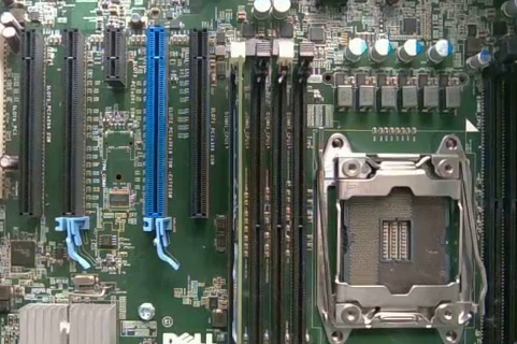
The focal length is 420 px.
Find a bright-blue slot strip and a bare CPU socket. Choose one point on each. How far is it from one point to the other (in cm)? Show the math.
Bright-blue slot strip: at (157, 128), depth ≈ 20.4 cm
Bare CPU socket: at (397, 241), depth ≈ 20.9 cm
Offset in the image plane ≈ 13.0 cm
Depth offset = 20.9 - 20.4 = 0.5 cm
Distance = √(offset in the image plane² + depth offset²) = √(13.0² + 0.5²) = 13.0 cm
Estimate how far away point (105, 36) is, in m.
0.20
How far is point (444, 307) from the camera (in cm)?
20.3
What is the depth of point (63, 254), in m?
0.21
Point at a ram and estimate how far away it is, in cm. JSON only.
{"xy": [235, 213], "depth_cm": 19.4}
